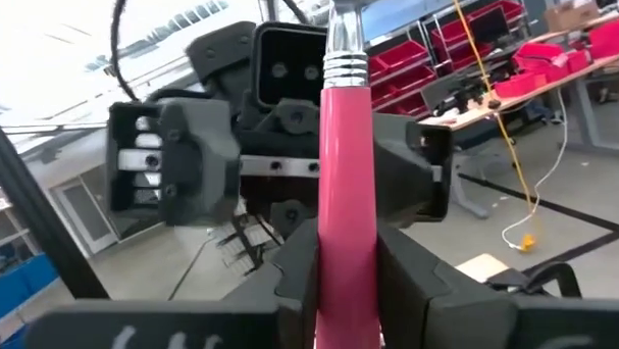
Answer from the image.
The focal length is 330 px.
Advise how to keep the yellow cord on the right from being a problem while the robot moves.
Keep it clear of moving parts.

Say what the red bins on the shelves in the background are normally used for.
Storing and sorting small items.

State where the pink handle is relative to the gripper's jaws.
The pink handle is between the gripper's two black jaws.

What's the range from the camera to the spot at pixel (161, 64), in metres? Roughly is fine. Number only.
4.4

How far is the close pink fork handle at (343, 195) from me, looking through this camera, in metres? Roughly is fine. Number only.
0.1

Tell me the distance from the camera to the spot at pixel (474, 198). (Unit: metres) Roughly is fine. Number only.
3.0

At what distance from the camera does the spot at pixel (377, 35) appear, in metres? Roughly is fine. Number only.
4.9

